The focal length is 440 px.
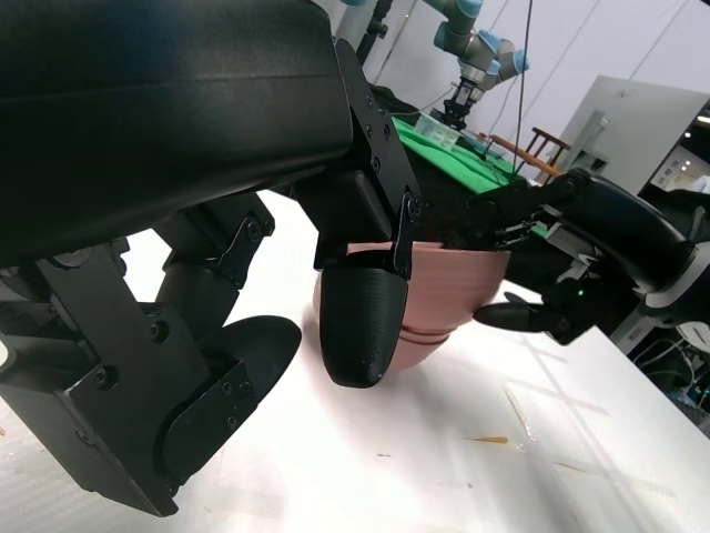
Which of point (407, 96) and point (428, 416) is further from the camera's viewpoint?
point (407, 96)

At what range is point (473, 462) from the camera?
318 mm

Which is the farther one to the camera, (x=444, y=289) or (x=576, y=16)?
(x=576, y=16)

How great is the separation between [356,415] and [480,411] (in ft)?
0.441

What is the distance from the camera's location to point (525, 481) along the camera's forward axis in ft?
1.072

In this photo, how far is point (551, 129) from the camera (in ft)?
7.489

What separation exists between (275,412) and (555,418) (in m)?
0.297

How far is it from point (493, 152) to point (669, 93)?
0.569 meters

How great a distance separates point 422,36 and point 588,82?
0.965 metres

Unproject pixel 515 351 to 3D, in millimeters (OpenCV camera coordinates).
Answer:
(184, 101, 522)

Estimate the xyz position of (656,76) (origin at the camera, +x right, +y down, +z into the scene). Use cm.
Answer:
(152.9, -98.7, 225.4)

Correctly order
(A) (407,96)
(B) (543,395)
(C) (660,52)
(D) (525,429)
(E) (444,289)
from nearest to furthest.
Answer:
(E) (444,289), (D) (525,429), (B) (543,395), (A) (407,96), (C) (660,52)

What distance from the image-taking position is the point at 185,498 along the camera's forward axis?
0.663 feet

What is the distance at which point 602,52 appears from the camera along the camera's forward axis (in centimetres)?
216.2

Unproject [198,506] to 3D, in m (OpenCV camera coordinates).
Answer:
(-0.075, 0.111, 0.201)

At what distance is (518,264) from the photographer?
1.151 metres

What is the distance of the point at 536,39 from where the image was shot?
2.079 meters

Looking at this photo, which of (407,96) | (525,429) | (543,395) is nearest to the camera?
(525,429)

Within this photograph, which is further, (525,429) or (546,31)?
(546,31)

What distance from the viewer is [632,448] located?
0.452m

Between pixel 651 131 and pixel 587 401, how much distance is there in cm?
131.2

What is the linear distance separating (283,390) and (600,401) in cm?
40.9

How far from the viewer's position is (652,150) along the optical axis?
141.1 cm
